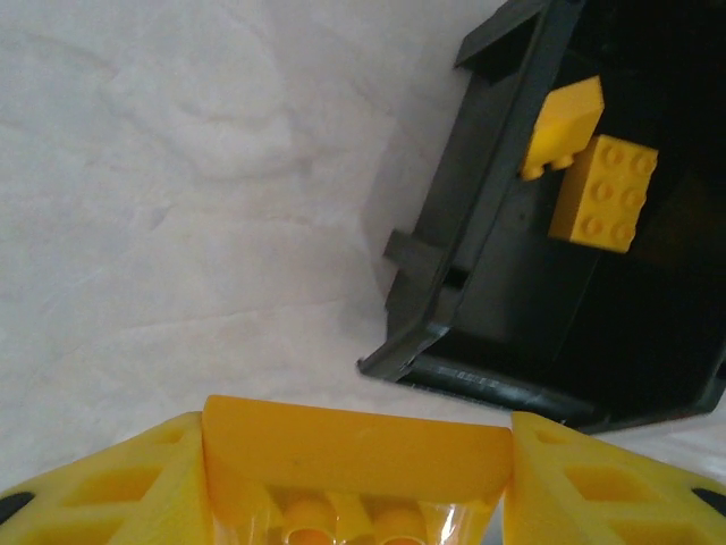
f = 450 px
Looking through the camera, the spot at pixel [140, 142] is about 19 centimeters away.
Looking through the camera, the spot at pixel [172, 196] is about 19 centimeters away.
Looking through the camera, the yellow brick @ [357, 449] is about 8 centimeters away.
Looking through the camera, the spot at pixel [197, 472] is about 7 centimeters away.
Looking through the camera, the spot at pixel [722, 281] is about 17 centimeters away.
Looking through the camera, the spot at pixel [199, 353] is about 21 centimeters away.
